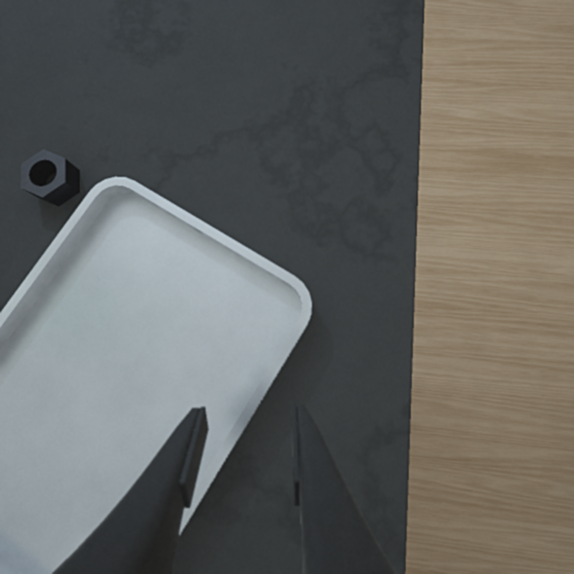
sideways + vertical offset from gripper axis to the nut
16.5 cm left, 6.2 cm up
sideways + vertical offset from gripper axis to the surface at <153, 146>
8.5 cm left, 7.9 cm up
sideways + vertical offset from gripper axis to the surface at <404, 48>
10.7 cm right, 14.6 cm up
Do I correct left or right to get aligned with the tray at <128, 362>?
left
